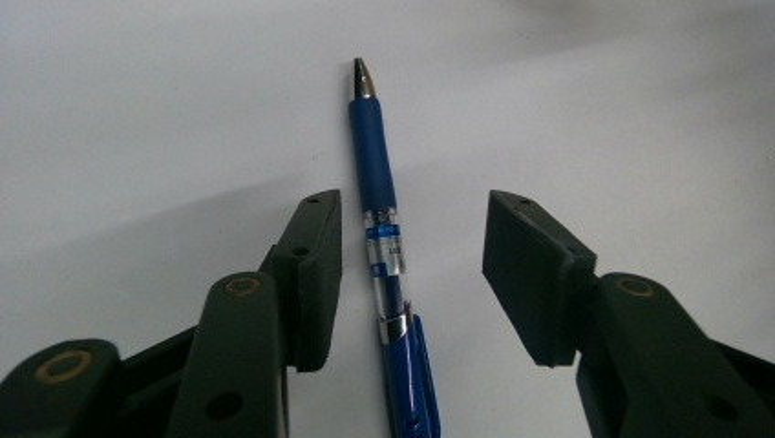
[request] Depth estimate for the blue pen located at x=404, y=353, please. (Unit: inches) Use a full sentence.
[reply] The estimated depth of the blue pen located at x=404, y=353 from the camera is 5.1 in.
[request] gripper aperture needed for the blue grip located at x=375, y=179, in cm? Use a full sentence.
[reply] To fit around the blue grip located at x=375, y=179, the fingers should spread 1.1 cm.
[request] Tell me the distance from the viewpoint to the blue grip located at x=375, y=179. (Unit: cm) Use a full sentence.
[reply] From where the picture was taken, the blue grip located at x=375, y=179 is about 13.3 cm away.
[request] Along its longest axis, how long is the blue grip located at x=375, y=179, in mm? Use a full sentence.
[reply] The longest visible dimension of the blue grip located at x=375, y=179 is 37 mm.
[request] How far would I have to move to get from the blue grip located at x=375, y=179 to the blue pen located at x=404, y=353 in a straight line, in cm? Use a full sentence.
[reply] The distance separating the blue grip located at x=375, y=179 and the blue pen located at x=404, y=353 is roughly 5.8 cm.
